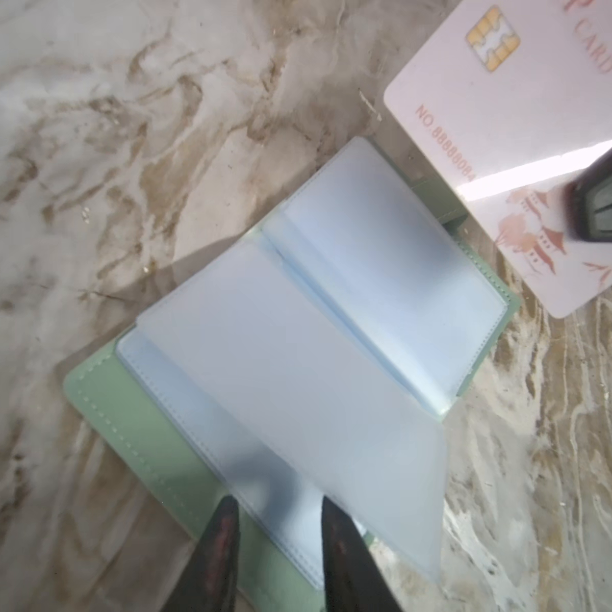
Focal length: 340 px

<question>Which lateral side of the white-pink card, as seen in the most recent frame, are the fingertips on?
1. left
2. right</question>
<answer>1</answer>
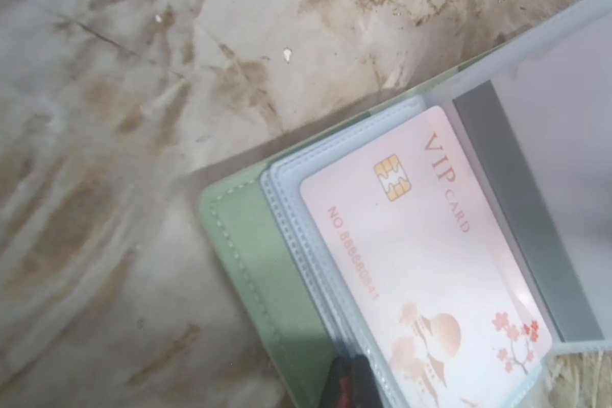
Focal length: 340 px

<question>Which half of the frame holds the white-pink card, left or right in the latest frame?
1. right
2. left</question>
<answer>1</answer>
